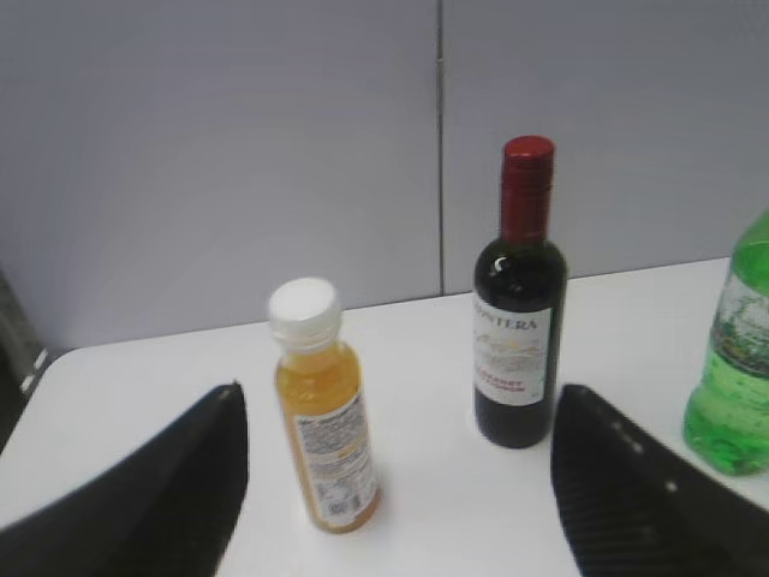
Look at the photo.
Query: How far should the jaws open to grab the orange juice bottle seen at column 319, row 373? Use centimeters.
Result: About 4.4 cm.
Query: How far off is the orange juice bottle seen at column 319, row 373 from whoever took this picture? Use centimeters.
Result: About 30.5 cm.
